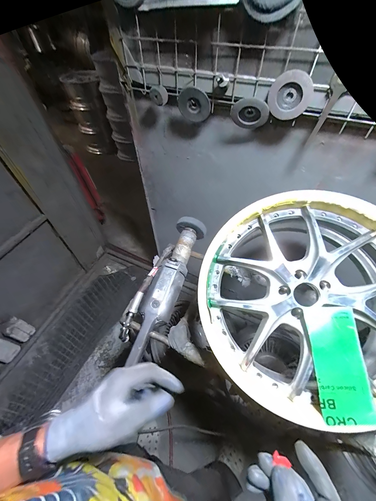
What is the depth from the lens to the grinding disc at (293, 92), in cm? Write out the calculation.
Opposite edges: (291, 69), (291, 119)
True size parallel to the image plane ~ 12.3 cm
Apparent size = 119 - 69 = 50 px
Focal length ~ 210 px
Depth = focal length * true size / apparent size = 210 * 12.3 / 50 = 51.7 cm
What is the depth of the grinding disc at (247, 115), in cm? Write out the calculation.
Opposite edges: (230, 113), (269, 113)
True size parallel to the image plane ~ 10.7 cm
Apparent size = 269 - 230 = 39 px
Depth = focal length * true size / apparent size = 210 * 10.7 / 39 = 57.6 cm
